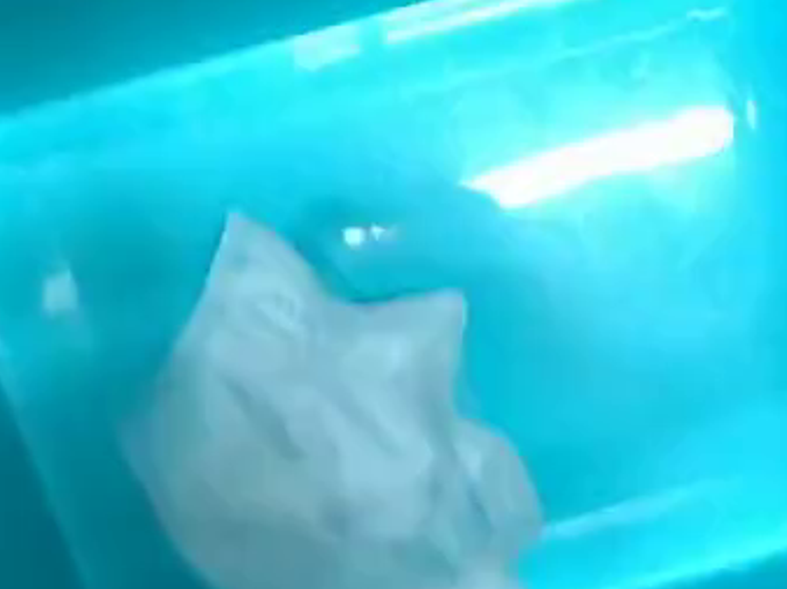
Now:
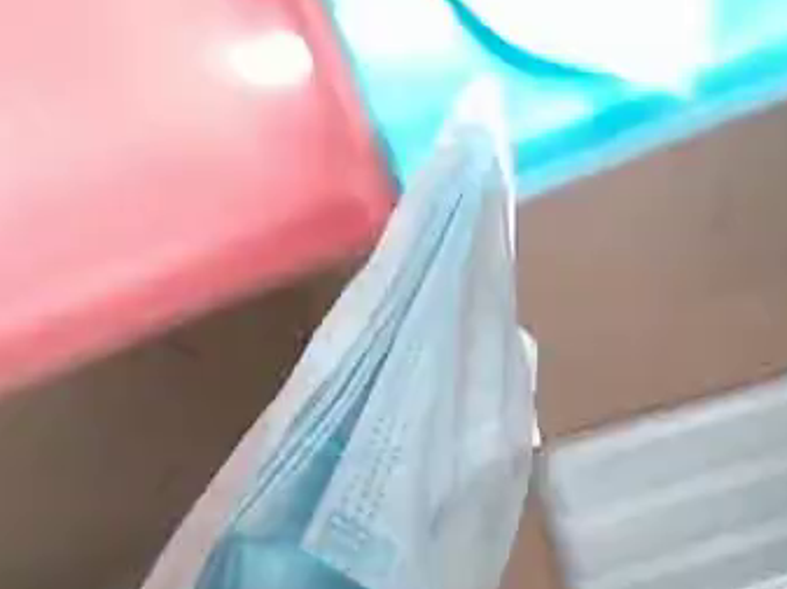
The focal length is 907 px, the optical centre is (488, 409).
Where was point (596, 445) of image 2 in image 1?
out of view
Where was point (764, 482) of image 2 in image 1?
out of view
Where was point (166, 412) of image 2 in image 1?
out of view
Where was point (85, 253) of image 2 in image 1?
out of view
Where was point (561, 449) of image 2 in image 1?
out of view
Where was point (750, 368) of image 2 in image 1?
out of view
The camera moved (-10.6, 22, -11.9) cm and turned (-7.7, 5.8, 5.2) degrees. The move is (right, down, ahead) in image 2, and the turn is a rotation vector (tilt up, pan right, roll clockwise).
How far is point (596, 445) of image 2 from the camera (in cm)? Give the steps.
In image 1: out of view, so can't triangulate
Depth ≈ 51.6 cm
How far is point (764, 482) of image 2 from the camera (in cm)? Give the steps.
In image 1: out of view, so can't triangulate
Depth ≈ 54.4 cm
